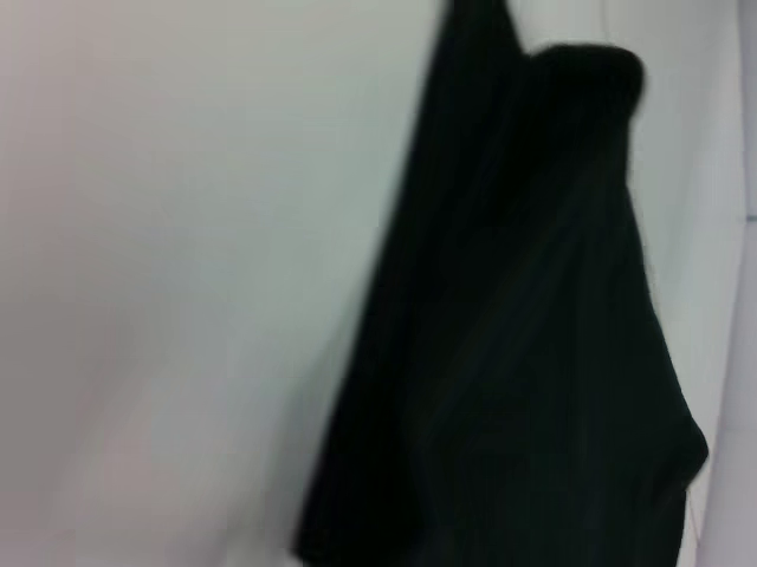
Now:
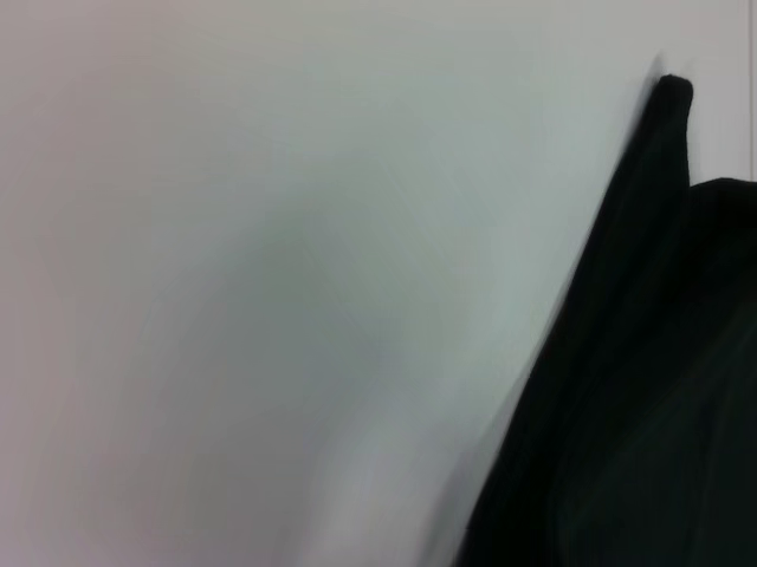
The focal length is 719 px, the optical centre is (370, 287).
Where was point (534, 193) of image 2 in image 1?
[349, 89]
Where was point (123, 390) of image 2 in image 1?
out of view
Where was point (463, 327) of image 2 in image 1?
[289, 239]
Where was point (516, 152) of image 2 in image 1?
[317, 48]
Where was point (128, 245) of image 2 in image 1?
out of view
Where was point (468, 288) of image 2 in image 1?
[288, 198]
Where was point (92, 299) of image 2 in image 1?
out of view
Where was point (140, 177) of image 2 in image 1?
out of view
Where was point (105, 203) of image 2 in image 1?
out of view
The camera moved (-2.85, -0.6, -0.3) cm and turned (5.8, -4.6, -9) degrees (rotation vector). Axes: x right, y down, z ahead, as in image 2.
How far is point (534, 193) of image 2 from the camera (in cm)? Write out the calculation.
Same point in image 1: (349, 89)
Lens distortion: small
With the camera's turn undone = (349, 89) rotated by (-5.8, 4.6, 9) degrees = (431, 168)
Parallax in x = 431 - 534 = -103 px
Pixels from centre = 431 - 370 = 61 px
Depth = (focal length * move right - pixels from centre * move ahead) / parallax = (719 * (-2.85) - 61 * (-0.3)) / (-103) = (-2049.15 - (-18.3)) / (-103) = -2030.85 / (-103) = 19.7 cm
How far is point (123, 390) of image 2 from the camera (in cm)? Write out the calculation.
Same point in image 1: out of view, so can't triangulate
Depth by eye ≈ 10.9 cm
